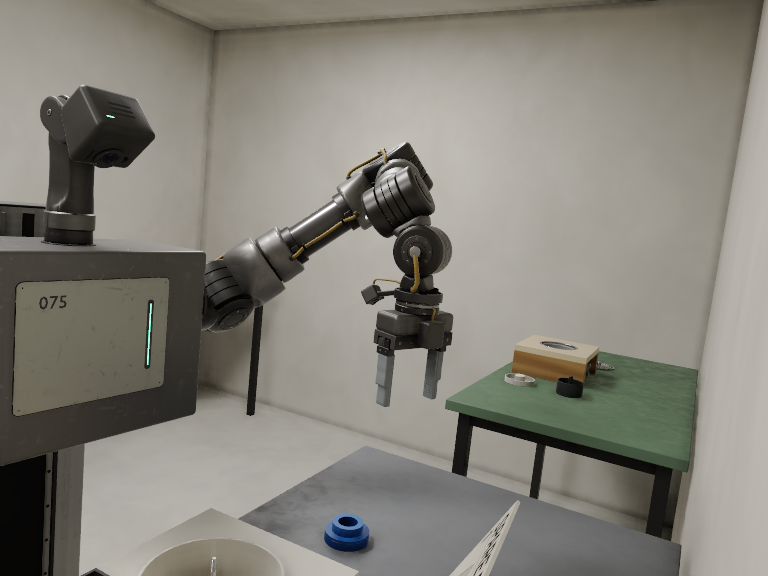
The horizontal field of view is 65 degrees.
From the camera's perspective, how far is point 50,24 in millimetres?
2981

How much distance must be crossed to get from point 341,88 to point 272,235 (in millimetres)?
2658

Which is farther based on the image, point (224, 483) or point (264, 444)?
point (264, 444)

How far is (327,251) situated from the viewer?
141.21 inches

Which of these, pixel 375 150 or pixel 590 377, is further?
pixel 375 150

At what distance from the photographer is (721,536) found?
19.27 inches

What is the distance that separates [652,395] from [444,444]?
1.522m

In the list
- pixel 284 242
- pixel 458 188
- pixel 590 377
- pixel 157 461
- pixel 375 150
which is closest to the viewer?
pixel 284 242

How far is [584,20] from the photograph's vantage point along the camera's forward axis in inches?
111.17

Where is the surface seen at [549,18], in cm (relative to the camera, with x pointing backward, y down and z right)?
(-289.9, -130.0, 79.8)

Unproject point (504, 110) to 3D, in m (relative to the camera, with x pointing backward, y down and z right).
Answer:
(-3.029, -0.895, 0.608)

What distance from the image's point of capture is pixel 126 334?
2.781 feet

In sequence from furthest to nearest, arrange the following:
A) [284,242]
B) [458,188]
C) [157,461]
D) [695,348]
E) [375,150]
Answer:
[375,150], [458,188], [157,461], [695,348], [284,242]

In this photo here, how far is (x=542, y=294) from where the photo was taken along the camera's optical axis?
2.993 metres

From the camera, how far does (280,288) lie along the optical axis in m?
1.051

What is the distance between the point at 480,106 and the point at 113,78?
79.51 inches

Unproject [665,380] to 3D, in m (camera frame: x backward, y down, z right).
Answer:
(-2.204, 0.339, 1.033)

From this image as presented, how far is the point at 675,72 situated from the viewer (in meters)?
2.656

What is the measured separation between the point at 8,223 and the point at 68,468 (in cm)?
42.2

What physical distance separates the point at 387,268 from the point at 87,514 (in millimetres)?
1866

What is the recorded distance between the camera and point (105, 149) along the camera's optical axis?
780 mm

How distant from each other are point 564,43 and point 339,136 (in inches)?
51.86

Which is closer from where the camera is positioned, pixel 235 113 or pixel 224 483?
pixel 224 483
